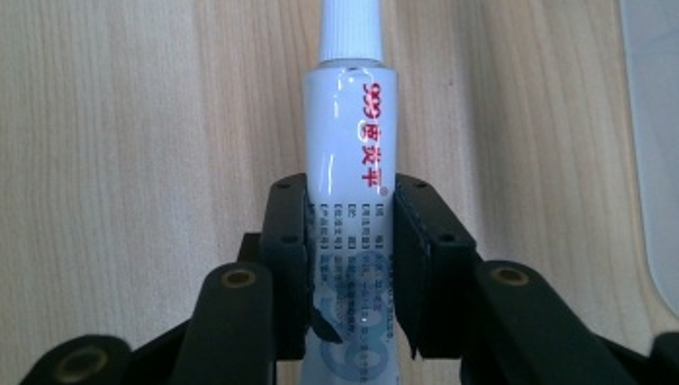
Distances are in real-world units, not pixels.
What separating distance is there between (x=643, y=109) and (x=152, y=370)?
0.15 metres

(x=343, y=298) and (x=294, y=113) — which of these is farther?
(x=294, y=113)

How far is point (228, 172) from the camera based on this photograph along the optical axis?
12.8cm

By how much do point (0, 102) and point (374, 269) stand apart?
0.413 feet

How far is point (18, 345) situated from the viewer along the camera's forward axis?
0.12 meters

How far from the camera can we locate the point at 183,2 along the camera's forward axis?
0.13 meters

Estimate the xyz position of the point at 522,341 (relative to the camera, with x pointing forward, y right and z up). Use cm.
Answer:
(5.4, 2.2, -1.8)

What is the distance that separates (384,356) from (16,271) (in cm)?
11.6

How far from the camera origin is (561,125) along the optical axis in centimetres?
13.6

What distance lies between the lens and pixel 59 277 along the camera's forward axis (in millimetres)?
125

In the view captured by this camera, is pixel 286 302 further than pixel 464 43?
No

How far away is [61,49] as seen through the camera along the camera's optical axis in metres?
0.12

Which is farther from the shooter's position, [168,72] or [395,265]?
[168,72]

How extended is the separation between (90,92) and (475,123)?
0.393 ft

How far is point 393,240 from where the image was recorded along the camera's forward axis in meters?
0.08

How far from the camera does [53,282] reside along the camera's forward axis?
0.409 ft

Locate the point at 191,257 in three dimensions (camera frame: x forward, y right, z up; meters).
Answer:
(0.128, -0.045, -0.020)

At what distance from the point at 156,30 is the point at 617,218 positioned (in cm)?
15.6

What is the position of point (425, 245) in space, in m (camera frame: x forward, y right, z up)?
(0.069, 0.014, -0.009)

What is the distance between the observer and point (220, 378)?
0.05 metres
